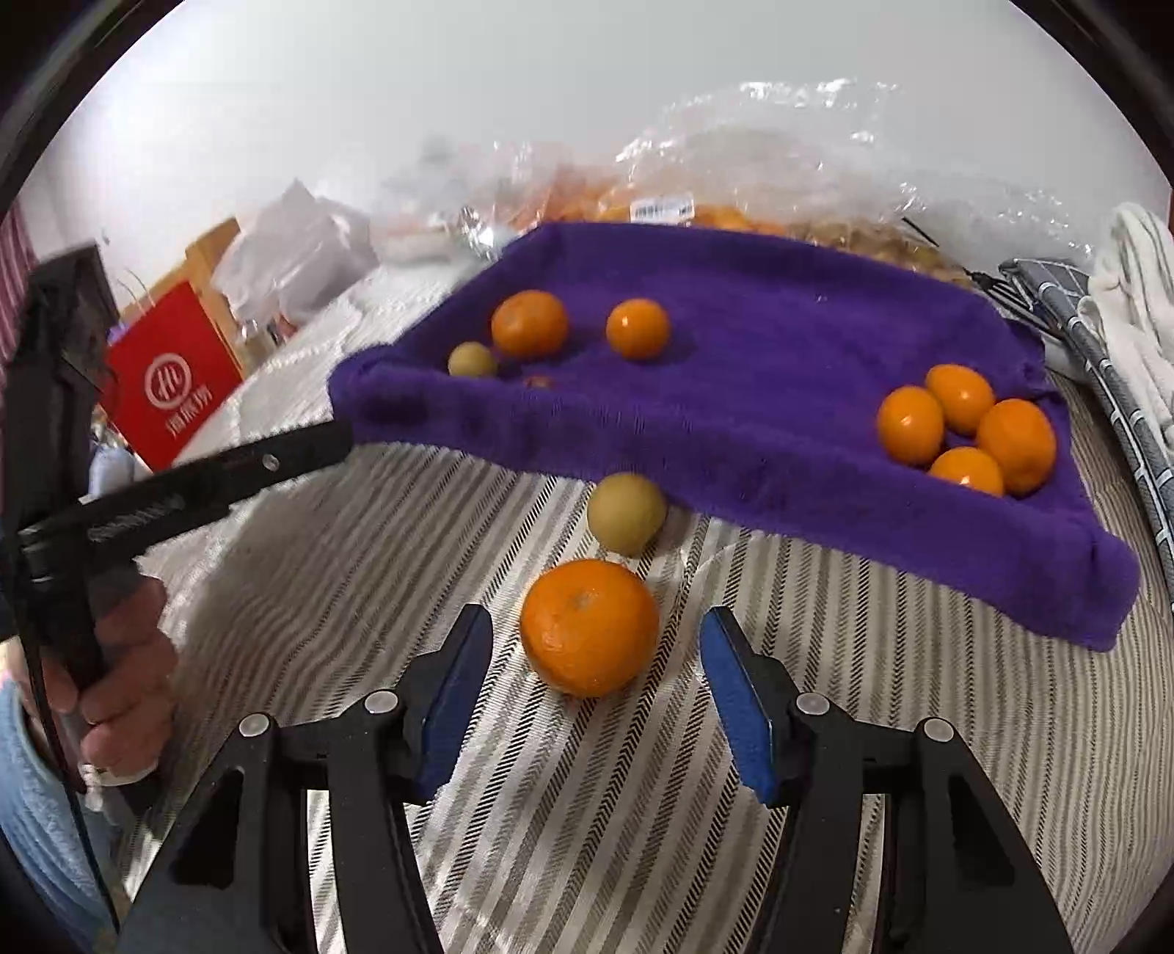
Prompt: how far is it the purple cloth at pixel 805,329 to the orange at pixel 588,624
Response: 21.3 cm

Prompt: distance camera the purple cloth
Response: 22.9 cm

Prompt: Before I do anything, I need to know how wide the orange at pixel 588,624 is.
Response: 3.7 cm

